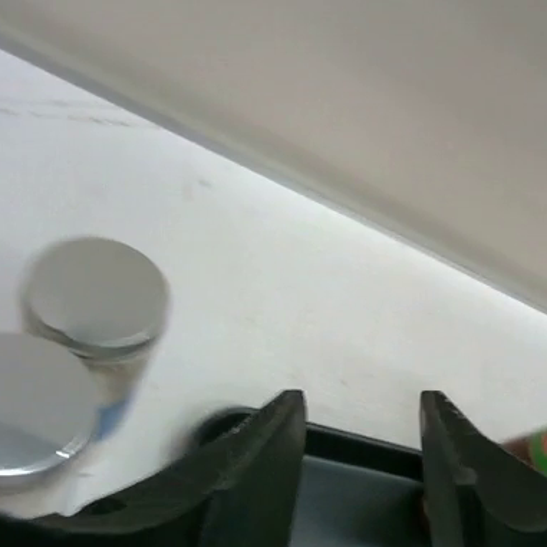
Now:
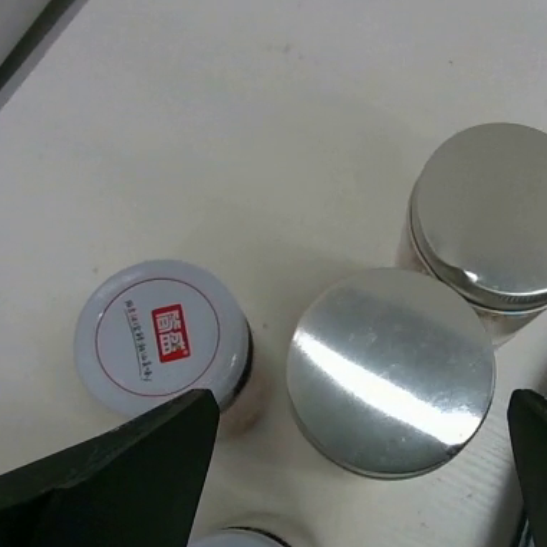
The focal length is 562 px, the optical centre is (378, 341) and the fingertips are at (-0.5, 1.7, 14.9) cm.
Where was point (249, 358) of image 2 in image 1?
out of view
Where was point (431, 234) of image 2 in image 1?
[38, 309]
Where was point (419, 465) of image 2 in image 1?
[32, 467]
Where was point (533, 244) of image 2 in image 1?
[118, 312]
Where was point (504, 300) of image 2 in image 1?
[101, 351]
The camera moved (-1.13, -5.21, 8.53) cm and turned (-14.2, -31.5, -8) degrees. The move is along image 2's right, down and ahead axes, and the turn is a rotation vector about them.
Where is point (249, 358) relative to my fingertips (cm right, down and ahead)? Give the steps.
In image 1: out of view, so can't triangulate
Depth ≈ 21.7 cm
Right of the camera = (x - centre x) · depth / focal length = (249 - 378) · 21.7 / 562 = -5.0 cm
Down from the camera = (y - centre y) · depth / focal length = (358 - 341) · 21.7 / 562 = 0.7 cm
From the fingertips = (right, down, depth) - fingertips = (-5.0, 0.7, 21.7) - (-0.5, 1.7, 14.9) = (-4.5, -1.0, 6.8) cm
If I closed now, would that point be between the fingertips? no
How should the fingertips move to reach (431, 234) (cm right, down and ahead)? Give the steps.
In image 1: (38, 309)
Lens distortion: small
Corrected for the turn = (38, 309) rotated by (14.2, 31.5, 8) degrees = (391, 154)
Parallax in y = 154 - 234 = -80 px
Pixels from centre = 154 - 341 = -187 px
Depth = (focal length · move down - pixels from centre · move ahead) / parallax = (562 · (-5.21) - (-187) · 8.53) / (-80) = (-2928.02 - (-1595.11)) / (-80) = -1332.91 / (-80) = 16.7 cm
Right of the camera = (x - centre x) · depth / focal length = (431 - 378) · 16.7 / 562 = 1.6 cm
Down from the camera = (y - centre y) · depth / focal length = (234 - 341) · 16.7 / 562 = -3.2 cm
From the fingertips = (right, down, depth) - fingertips = (1.6, -3.2, 16.7) - (-0.5, 1.7, 14.9) = (2.1, -4.9, 1.8) cm
If I closed now, would that point be between the fingertips? no
